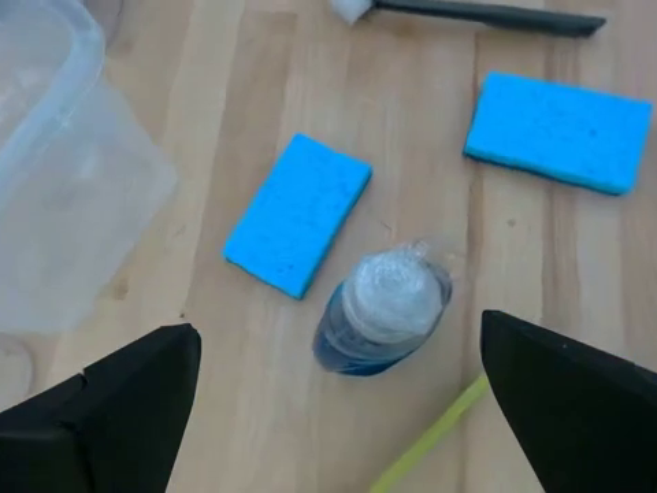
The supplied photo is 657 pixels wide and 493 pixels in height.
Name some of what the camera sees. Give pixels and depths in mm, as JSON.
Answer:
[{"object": "pale cap", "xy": [381, 314], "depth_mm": 130}]

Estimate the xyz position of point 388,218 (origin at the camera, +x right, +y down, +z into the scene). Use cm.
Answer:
(4.0, -1.9, 31.1)

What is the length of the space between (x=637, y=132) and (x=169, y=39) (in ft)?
1.169

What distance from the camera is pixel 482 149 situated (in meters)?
0.305

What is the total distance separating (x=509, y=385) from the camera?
0.315ft

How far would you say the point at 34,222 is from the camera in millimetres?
230

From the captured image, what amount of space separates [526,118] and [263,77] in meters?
0.195

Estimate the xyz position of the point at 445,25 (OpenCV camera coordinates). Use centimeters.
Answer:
(8.9, -17.1, 35.0)

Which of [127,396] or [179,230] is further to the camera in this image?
[179,230]

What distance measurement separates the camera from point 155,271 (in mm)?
312

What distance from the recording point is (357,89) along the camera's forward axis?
34.0 cm

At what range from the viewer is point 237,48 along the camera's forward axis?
36.0 cm

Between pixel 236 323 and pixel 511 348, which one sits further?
pixel 236 323

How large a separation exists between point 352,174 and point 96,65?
17.0 centimetres

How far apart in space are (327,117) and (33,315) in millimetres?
243

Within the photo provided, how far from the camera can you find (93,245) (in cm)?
28.6

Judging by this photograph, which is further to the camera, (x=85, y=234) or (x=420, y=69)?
(x=420, y=69)

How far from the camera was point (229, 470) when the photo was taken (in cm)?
27.3
